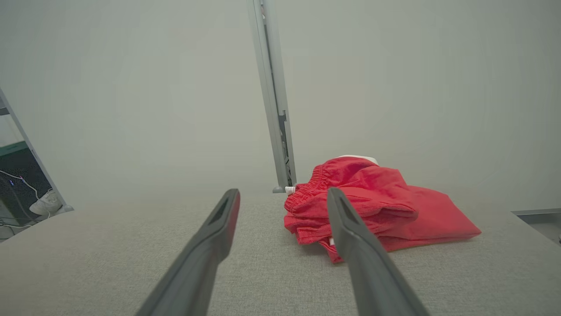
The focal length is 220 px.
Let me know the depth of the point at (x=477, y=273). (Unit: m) 0.209 meters
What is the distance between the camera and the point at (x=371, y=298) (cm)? 6.2 centimeters
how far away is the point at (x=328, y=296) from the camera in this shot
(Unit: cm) 22.3 centimeters
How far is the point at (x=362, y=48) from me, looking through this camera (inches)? 24.2 inches
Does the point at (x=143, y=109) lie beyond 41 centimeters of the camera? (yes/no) yes
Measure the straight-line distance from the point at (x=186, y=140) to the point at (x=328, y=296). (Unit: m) 0.707 meters
